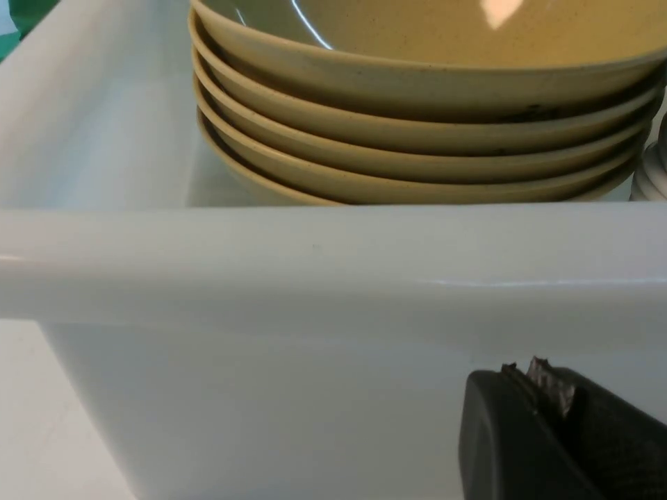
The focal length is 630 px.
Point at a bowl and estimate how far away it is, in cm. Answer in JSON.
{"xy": [565, 68], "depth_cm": 21.6}
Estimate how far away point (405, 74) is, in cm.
21.8
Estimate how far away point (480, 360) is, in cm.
14.2
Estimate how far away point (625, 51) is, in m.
0.290
